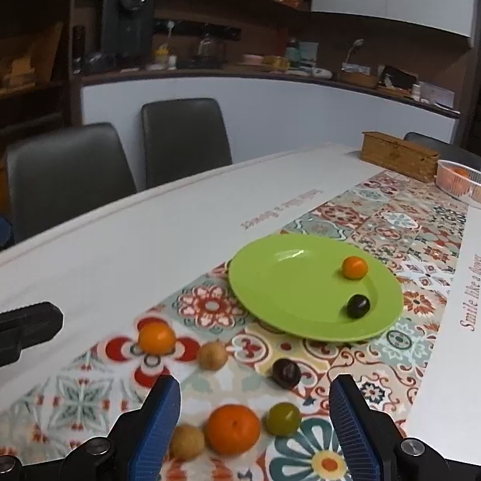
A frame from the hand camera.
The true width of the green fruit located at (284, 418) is 0.028 m.
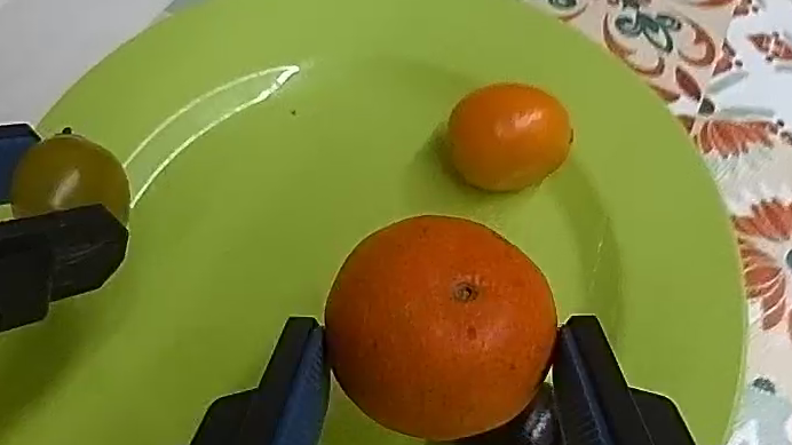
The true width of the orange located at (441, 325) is 0.039 m.
